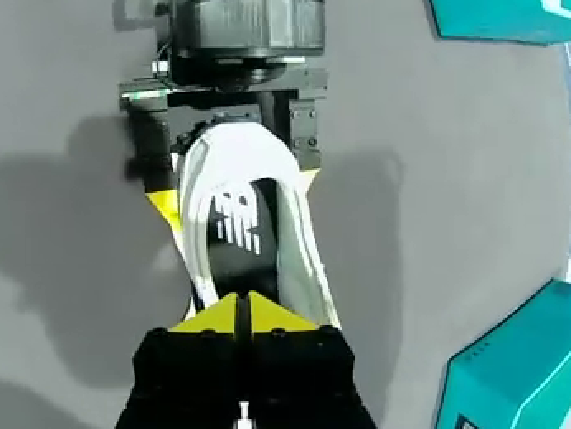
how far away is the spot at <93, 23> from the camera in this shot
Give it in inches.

Depth: 8.4 inches.

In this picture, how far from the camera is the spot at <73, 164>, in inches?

I'd estimate 9.1 inches.

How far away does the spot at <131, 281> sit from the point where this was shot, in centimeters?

Somewhere near 26.5 centimeters.

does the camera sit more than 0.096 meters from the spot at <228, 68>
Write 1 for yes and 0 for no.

1

